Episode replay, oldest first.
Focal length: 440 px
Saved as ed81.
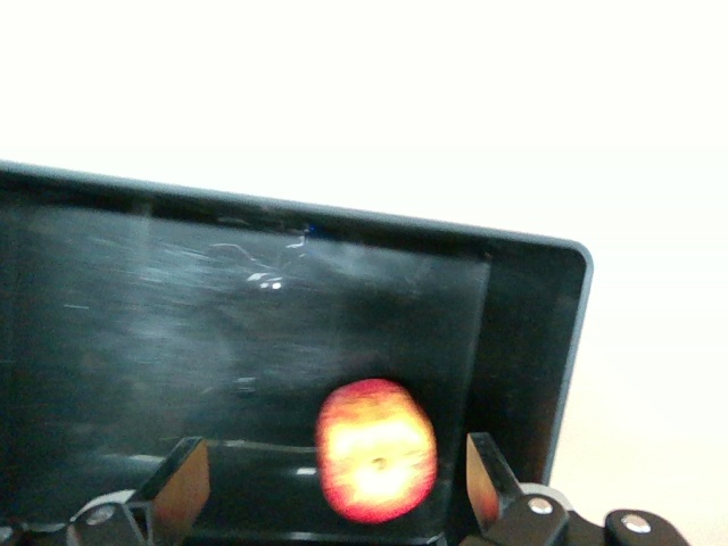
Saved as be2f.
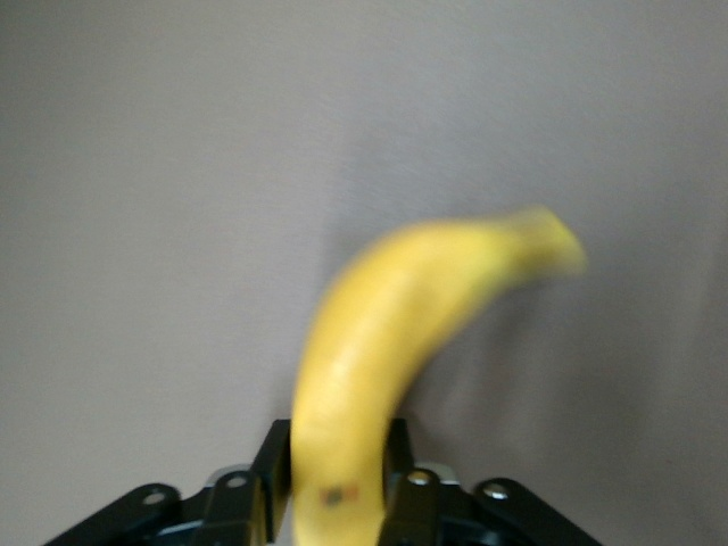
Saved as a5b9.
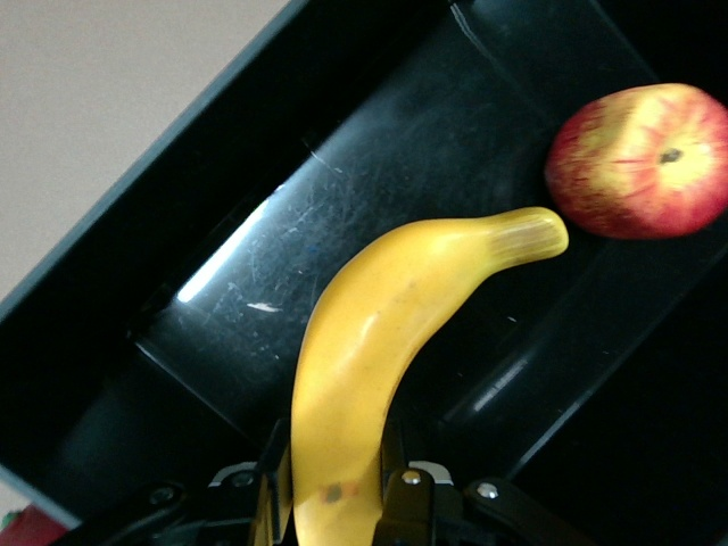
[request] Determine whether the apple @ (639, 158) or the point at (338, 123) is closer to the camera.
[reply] apple @ (639, 158)
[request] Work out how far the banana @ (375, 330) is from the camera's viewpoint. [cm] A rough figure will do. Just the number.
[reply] 13
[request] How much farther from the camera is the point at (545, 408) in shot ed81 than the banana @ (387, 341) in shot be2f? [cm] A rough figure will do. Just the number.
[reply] 8
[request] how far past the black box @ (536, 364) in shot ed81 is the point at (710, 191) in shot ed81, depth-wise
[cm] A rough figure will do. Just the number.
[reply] 8
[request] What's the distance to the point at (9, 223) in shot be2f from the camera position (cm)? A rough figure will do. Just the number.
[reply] 19
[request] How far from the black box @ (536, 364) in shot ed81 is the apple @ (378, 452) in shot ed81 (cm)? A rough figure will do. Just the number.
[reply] 10
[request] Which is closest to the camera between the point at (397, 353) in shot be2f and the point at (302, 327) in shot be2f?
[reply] point at (397, 353) in shot be2f
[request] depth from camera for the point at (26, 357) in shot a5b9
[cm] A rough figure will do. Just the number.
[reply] 15
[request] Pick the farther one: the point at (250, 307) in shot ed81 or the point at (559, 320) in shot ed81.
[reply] point at (250, 307) in shot ed81
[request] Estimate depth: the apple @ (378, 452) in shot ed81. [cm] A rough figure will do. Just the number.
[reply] 24
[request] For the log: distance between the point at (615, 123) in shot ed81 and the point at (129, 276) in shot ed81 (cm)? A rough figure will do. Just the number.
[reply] 33
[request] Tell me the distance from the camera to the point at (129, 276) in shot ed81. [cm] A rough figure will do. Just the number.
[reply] 27
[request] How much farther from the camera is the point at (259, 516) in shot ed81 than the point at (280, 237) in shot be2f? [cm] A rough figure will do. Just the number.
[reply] 13
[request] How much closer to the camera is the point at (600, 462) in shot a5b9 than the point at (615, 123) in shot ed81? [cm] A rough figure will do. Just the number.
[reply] 7
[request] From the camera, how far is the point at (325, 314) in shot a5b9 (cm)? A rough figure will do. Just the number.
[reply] 14
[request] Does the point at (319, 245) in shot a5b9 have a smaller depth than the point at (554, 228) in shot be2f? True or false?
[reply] False
